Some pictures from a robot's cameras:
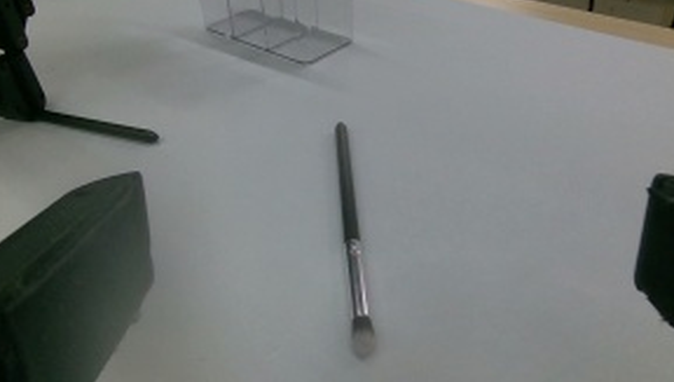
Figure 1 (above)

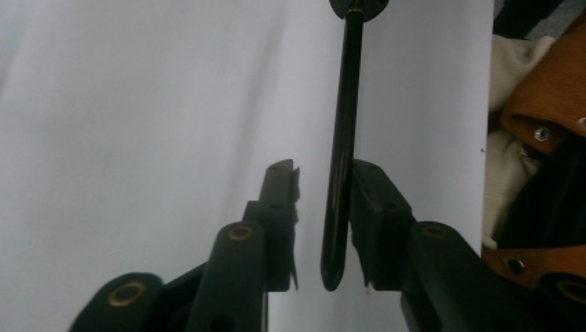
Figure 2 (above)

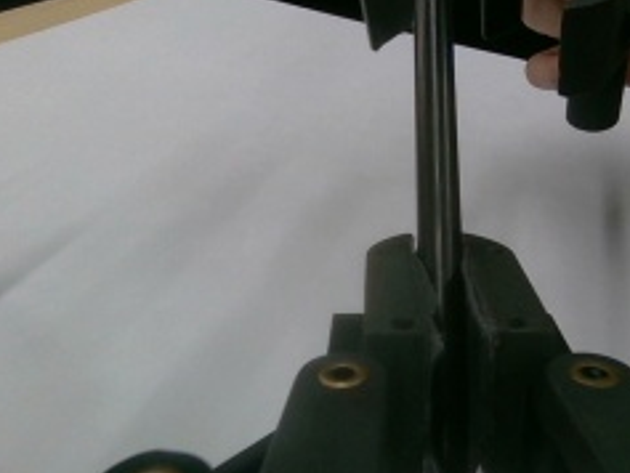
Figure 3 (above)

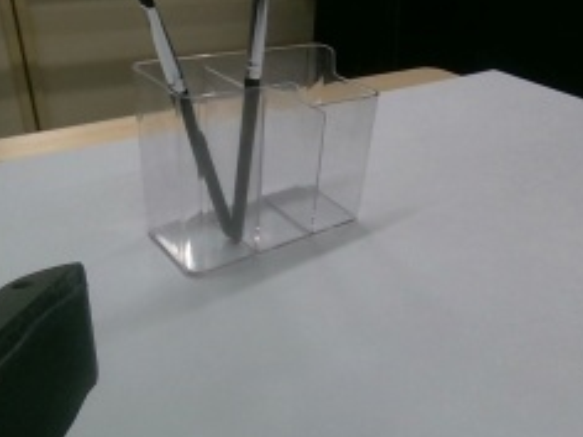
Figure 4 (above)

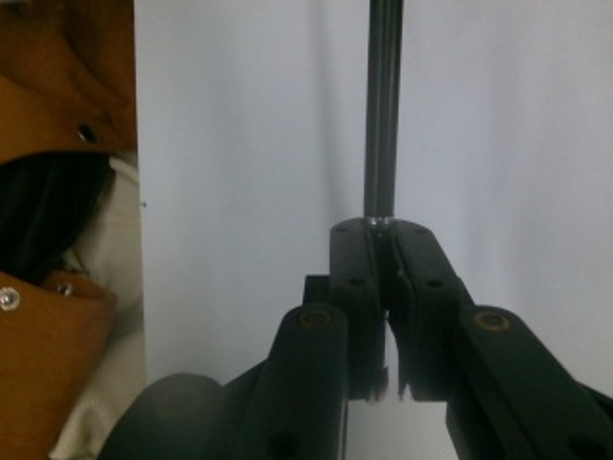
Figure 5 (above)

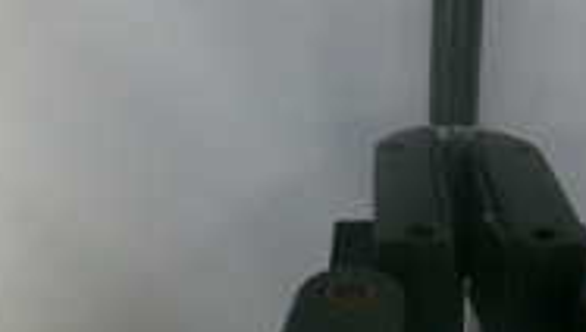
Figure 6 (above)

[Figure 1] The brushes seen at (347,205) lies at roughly 25.1 centimetres from the camera.
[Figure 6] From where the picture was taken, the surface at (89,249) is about 12.9 centimetres away.
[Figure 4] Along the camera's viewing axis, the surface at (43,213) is 33.4 centimetres out.
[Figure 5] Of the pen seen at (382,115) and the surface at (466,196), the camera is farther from the surface at (466,196).
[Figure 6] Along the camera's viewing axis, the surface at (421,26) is 10.9 centimetres out.
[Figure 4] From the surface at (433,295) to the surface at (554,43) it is 107.5 centimetres.
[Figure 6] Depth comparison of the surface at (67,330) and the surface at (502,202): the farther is the surface at (67,330).
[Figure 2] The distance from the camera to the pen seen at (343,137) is 9.6 centimetres.
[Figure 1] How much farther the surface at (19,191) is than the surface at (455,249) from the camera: 4.6 centimetres.
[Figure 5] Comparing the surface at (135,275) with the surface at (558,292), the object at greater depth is the surface at (135,275).
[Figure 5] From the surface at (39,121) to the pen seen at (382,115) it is 24.8 centimetres.
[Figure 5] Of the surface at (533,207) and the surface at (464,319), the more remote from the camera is the surface at (533,207).
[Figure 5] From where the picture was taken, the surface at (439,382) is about 7.5 centimetres away.
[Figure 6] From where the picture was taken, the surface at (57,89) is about 12.5 centimetres away.
